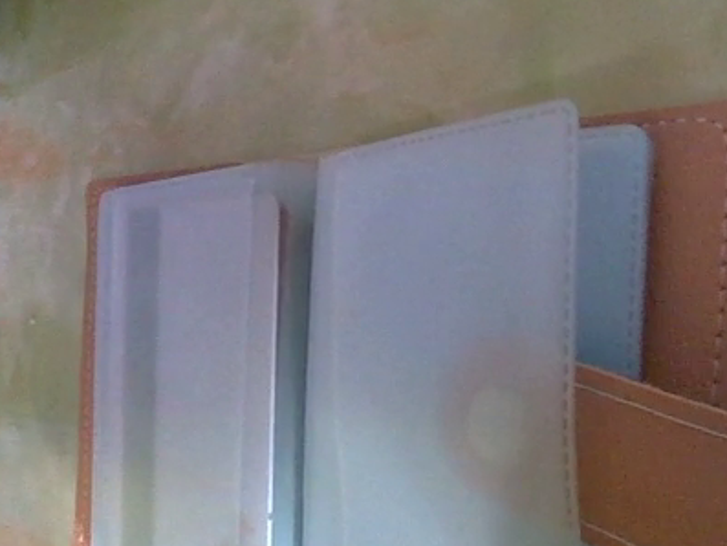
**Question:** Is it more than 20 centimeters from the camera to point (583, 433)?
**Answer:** Nope.

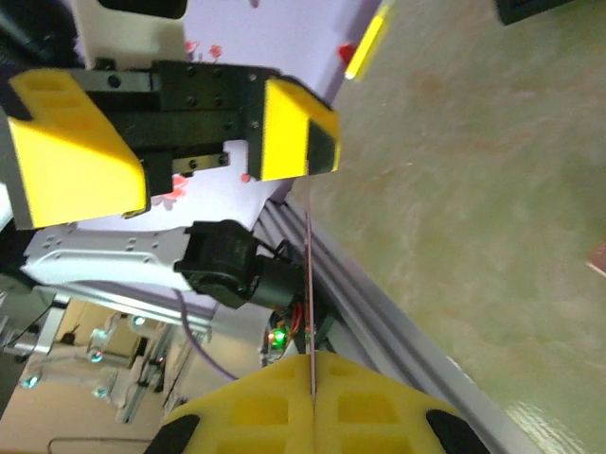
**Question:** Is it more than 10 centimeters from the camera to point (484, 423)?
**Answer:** Yep.

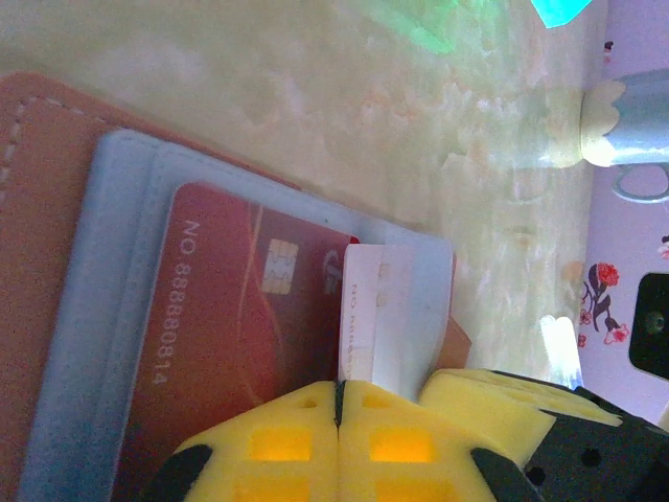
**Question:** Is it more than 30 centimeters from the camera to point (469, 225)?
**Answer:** Nope.

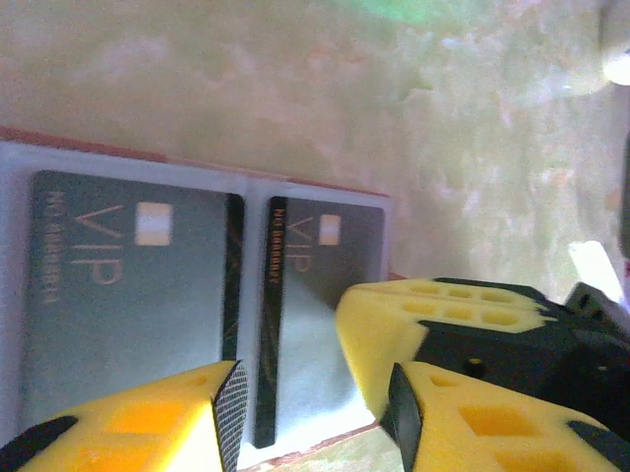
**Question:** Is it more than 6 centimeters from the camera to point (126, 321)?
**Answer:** Yep.

